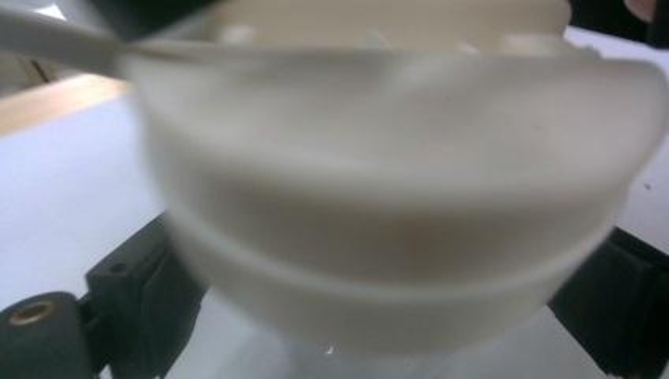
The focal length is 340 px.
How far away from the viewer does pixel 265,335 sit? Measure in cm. 13.3 centimetres
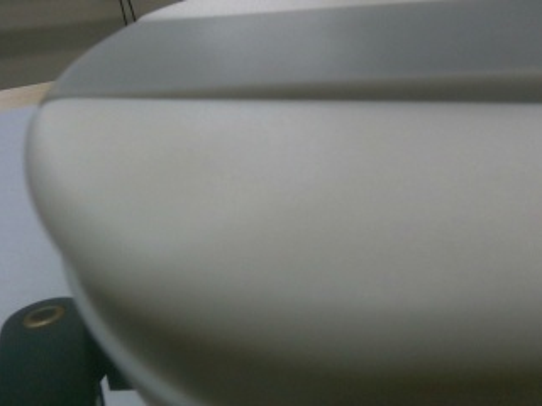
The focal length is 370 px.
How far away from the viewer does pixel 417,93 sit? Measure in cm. 11.0 centimetres
